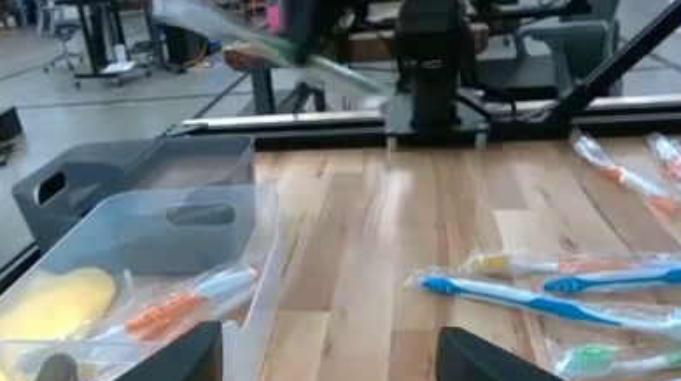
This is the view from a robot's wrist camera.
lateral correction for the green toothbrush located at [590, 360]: right
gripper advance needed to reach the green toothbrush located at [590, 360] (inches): 7.3
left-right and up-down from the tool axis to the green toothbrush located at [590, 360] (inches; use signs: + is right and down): (6.4, 4.2)
